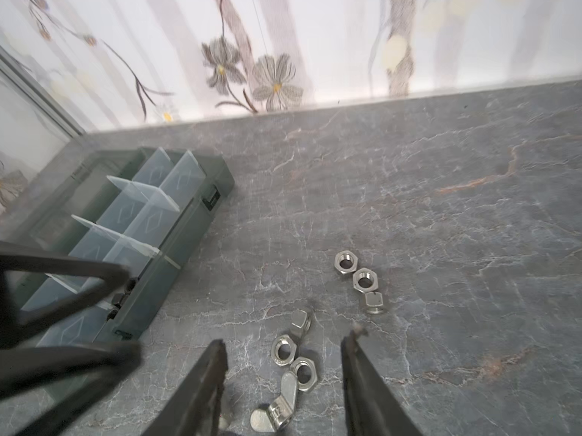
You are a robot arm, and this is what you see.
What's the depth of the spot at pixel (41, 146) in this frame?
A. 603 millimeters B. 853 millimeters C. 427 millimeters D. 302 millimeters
A. 603 millimeters
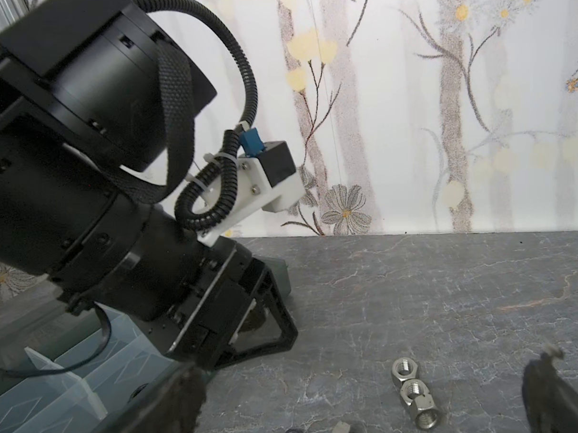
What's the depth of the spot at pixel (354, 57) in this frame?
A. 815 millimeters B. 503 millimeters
B. 503 millimeters
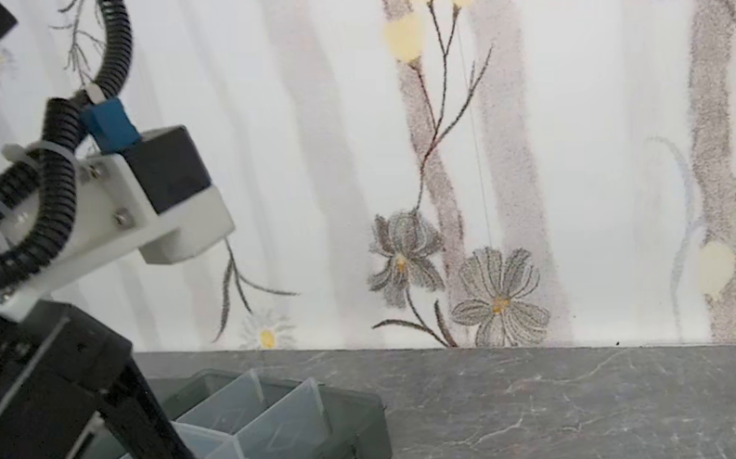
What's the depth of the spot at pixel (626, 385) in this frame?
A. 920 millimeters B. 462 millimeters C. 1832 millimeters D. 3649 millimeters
B. 462 millimeters
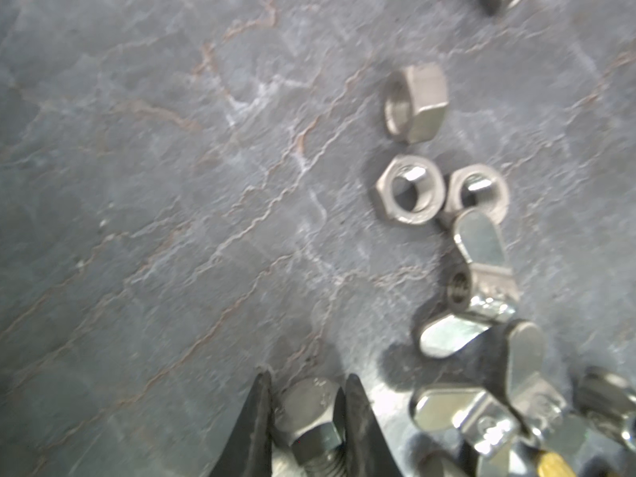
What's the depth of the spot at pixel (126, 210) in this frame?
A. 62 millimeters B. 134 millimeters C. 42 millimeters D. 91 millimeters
D. 91 millimeters
